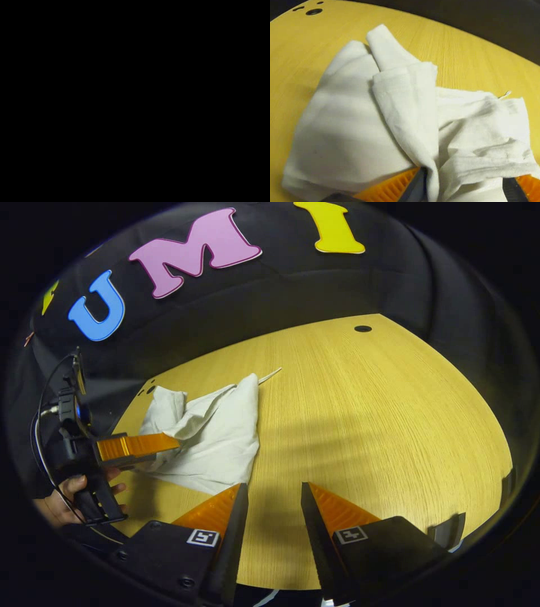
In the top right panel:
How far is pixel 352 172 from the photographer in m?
0.154

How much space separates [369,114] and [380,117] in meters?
0.015

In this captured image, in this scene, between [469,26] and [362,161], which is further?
[469,26]

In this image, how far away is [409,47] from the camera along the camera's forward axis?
1.180 ft

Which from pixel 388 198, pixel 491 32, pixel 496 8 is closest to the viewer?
pixel 388 198

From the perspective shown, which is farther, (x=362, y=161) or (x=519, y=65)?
(x=519, y=65)

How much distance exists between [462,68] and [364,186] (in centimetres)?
33.0

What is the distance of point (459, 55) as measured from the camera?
1.264 feet

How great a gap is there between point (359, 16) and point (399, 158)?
43.4 cm

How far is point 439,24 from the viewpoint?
1.501 feet

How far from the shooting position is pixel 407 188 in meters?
0.112

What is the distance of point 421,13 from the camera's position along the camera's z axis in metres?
0.448

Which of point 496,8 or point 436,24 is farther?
point 436,24

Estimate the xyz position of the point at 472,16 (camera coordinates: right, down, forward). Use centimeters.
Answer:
(17.6, -28.9, 39.8)

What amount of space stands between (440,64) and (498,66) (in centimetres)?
19.2

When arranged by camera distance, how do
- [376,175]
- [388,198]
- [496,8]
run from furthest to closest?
1. [496,8]
2. [376,175]
3. [388,198]

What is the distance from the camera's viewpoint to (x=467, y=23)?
42.8cm

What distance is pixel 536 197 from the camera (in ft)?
0.214

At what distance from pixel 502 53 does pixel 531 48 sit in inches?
4.69

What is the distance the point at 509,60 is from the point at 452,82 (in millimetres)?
278

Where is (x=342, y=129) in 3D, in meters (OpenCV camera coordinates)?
(-0.076, 0.035, 0.180)

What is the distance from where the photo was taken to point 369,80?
217 mm

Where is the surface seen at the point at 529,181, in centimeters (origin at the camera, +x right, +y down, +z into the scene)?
(9.1, 7.7, 8.9)
